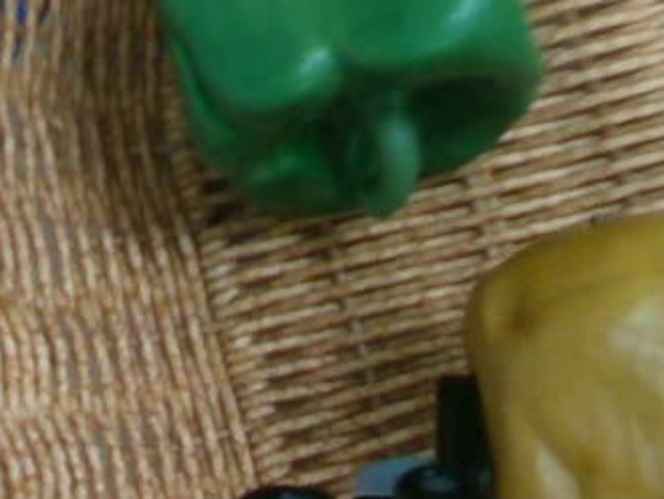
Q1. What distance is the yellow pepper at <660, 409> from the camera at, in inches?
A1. 5.9 in

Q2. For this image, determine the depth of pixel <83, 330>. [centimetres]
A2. 24.8 cm

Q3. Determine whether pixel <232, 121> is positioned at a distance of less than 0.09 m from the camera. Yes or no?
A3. no

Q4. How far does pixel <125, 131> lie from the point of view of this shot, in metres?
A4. 0.268 m

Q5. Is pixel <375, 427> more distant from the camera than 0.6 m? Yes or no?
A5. no

